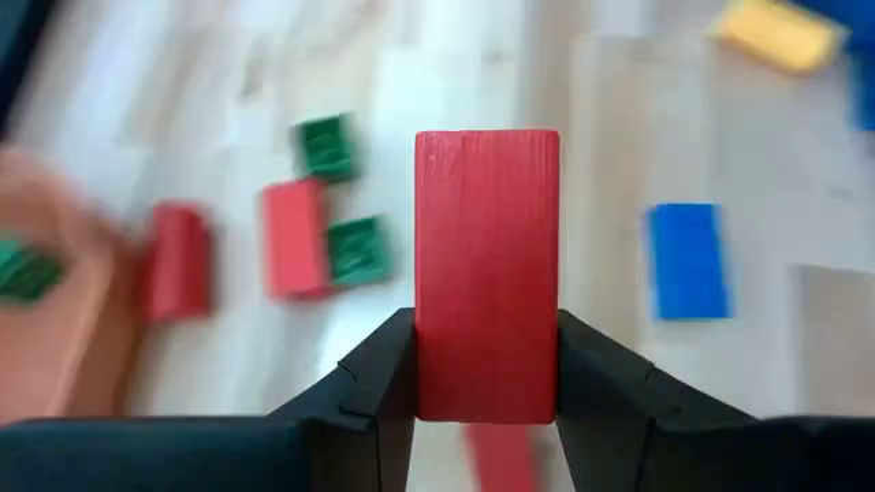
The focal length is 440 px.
1. In a left-right mirrored copy of the photo, which side of the yellow block at 795,38 is the small red block at 178,293 on, right or left?
right
2. Printed on a clear overhead transparency and flipped over, which side of the small red block at 178,293 would the yellow block at 795,38 show up on, right or left?
left
